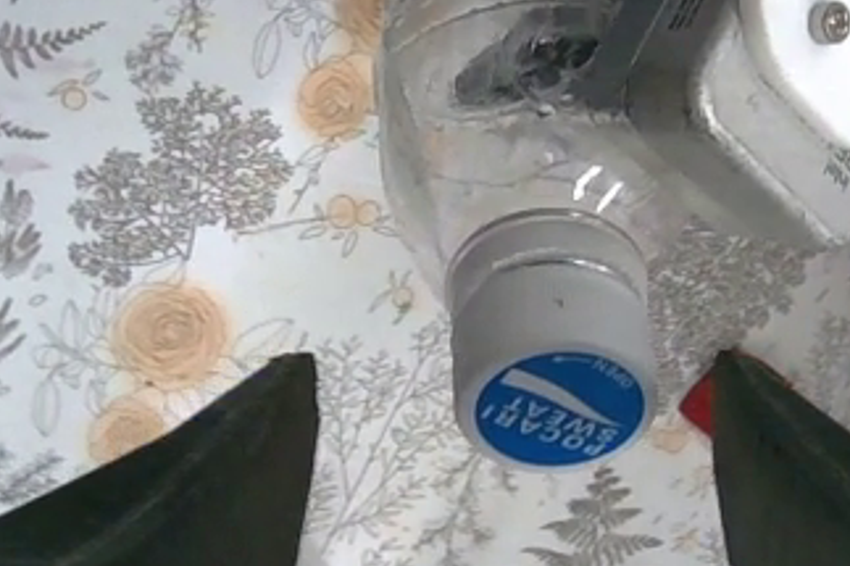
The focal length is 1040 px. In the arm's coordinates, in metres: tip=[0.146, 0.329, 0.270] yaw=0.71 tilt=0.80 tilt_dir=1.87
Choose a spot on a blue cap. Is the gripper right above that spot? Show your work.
Blue cap: at (556, 398)
Going straight down, the gripper lands at: (512, 376)
Error right in the image ~ 0.004 m
Error up in the image ~ -0.002 m
Image right, in the arm's axes = (cos(yaw), sin(yaw)) = (cos(0.71), sin(0.71)) = (0.758, 0.652)
Image up, in the arm's axes = (-sin(yaw), cos(yaw)) = (-0.652, 0.758)
Move = error right * image right + error up * image up = 0.004 * (0.758, 0.652) + (-0.002) * (-0.652, 0.758) = (0.004, 0.001) m
New position = tip + move = (0.146, 0.329) + (0.004, 0.001) = (0.150, 0.330) m
Length of the move = sqrt(0.004**2 + 0.001**2) = 0.004 m
Lined up (within 0.02 m)? 0.004 < 0.02, so yes
